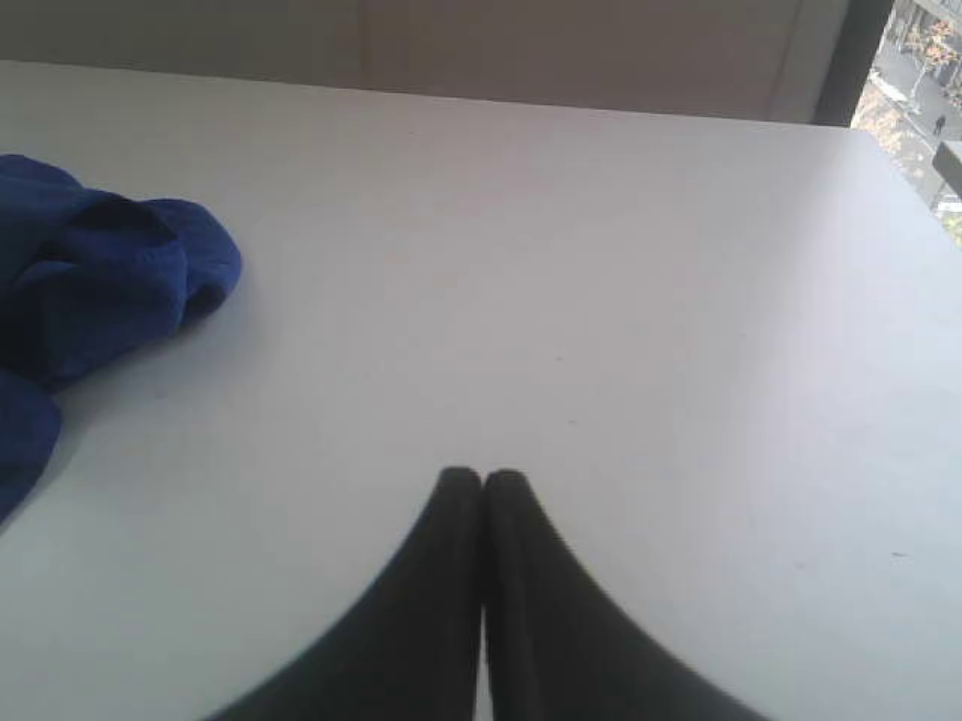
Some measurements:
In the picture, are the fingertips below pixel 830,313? yes
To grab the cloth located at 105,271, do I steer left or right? left
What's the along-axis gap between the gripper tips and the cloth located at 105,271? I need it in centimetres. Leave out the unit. 23.0
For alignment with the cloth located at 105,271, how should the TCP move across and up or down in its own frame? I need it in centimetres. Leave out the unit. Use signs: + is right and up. [-16.7, -2.2]
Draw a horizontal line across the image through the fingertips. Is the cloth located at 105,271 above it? yes
